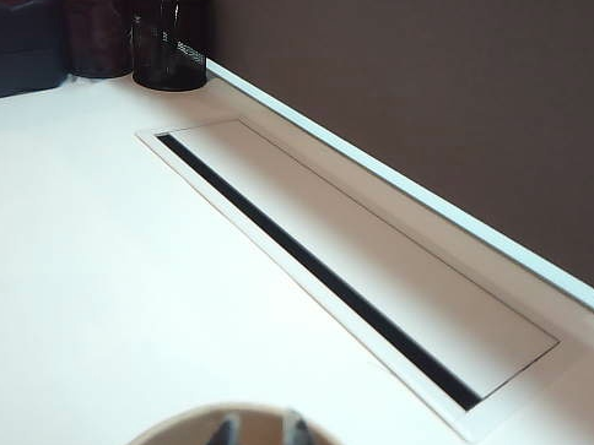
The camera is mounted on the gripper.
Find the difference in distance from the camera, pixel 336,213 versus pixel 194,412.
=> by 0.274 m
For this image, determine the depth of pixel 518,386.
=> About 0.309 m from the camera.
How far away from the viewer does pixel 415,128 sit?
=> About 0.435 m.
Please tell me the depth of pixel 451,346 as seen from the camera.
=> 0.330 m, roughly.
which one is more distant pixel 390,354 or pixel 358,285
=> Probably pixel 358,285.
